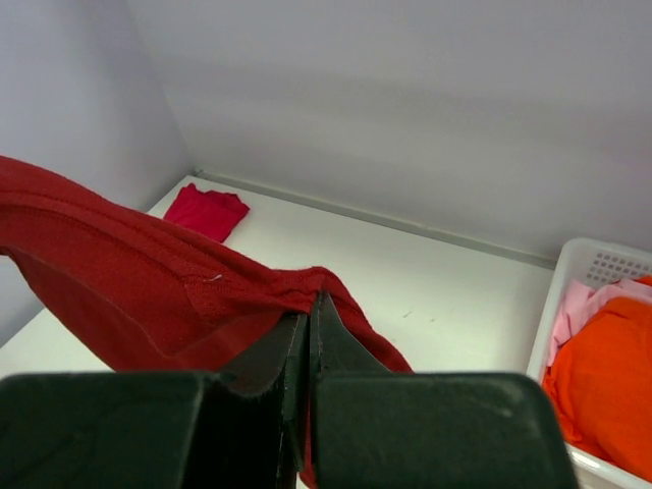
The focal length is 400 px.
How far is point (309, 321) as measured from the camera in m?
0.11

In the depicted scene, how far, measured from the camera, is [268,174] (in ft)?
3.14

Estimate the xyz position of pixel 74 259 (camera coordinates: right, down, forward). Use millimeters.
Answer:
(-98, 5, 155)

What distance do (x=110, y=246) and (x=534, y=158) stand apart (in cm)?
65.6

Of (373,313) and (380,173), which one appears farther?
(380,173)

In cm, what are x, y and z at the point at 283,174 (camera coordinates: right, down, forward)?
(-10.3, -16.8, 93.3)

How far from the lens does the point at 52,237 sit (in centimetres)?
15.9

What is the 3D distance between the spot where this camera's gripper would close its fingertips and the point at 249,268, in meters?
0.03

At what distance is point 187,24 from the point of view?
75.6 cm

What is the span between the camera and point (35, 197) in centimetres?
16.5

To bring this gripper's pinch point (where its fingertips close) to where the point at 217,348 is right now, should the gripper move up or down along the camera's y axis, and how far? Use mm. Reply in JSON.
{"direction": "down", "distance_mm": 20}

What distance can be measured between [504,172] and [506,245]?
0.556ft

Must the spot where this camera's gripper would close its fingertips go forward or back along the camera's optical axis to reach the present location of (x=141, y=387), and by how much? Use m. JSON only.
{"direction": "back", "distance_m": 0.116}

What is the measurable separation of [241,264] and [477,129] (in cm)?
60.6

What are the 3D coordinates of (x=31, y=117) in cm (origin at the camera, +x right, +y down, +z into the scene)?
(-51.1, -22.3, 68.5)

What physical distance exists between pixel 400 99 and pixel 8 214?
616mm

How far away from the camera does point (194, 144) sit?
3.280 feet

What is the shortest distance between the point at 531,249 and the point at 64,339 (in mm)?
882

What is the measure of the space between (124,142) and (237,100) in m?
0.26

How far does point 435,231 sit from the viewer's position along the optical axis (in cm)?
82.8

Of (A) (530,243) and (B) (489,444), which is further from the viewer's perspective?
(A) (530,243)

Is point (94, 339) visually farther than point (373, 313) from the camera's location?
No

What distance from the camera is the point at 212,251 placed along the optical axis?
0.511ft

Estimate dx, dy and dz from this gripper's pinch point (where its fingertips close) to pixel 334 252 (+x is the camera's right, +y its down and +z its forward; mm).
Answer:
(18, -10, 653)

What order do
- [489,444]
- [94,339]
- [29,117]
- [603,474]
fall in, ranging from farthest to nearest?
[29,117], [603,474], [94,339], [489,444]

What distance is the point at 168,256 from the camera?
0.15 metres

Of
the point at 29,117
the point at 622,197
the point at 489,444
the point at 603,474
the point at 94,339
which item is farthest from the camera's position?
the point at 29,117
